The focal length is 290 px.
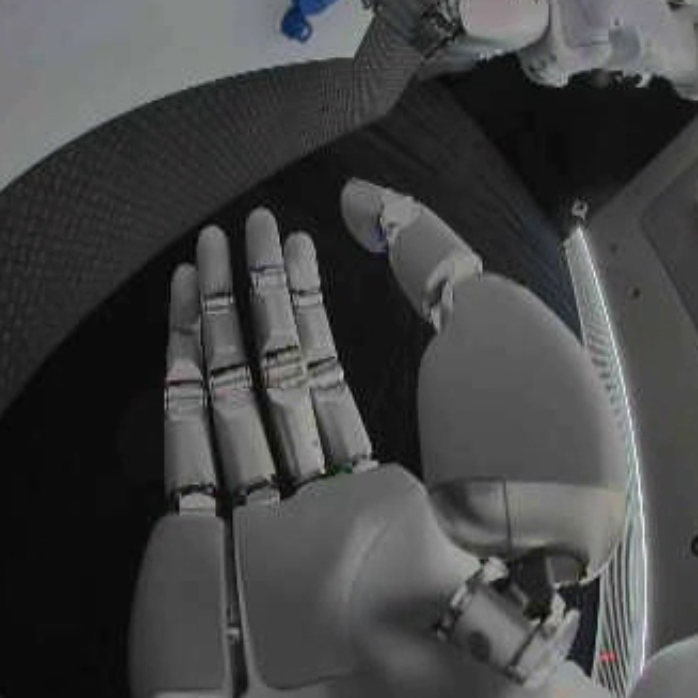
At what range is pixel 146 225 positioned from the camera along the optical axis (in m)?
0.204

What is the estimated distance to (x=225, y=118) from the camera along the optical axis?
0.662ft

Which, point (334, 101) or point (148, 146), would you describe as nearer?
point (148, 146)

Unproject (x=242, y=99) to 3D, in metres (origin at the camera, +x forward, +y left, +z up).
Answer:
(0.202, 0.099, 0.170)

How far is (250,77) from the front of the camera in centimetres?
19.0

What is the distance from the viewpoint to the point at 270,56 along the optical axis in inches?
7.30

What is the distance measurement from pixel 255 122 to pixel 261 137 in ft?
0.097

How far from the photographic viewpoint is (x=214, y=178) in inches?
9.88

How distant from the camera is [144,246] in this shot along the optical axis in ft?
0.712

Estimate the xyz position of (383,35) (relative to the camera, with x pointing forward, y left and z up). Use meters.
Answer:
(0.309, -0.040, 0.362)

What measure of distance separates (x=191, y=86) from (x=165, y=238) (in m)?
0.129

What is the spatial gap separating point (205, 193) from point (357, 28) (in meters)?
0.232

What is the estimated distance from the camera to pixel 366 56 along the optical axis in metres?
0.321

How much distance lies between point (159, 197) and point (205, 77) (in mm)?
89

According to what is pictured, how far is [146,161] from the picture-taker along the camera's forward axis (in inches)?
6.29

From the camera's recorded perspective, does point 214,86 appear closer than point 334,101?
Yes

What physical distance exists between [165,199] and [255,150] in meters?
0.119

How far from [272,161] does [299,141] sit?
0.057m

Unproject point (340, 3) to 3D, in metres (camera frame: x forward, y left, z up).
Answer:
(0.192, 0.017, 0.263)

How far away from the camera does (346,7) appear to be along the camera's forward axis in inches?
8.01
